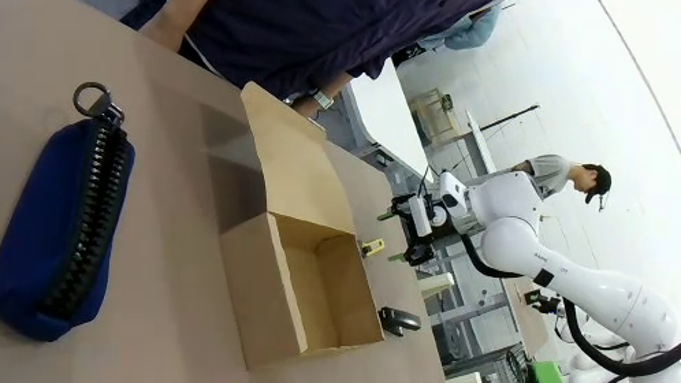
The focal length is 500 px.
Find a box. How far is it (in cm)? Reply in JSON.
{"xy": [272, 256], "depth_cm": 59.4}
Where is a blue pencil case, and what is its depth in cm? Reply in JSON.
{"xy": [48, 278], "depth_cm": 32.6}
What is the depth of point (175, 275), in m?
0.538
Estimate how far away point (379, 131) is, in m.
1.404
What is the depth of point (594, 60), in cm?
389.7
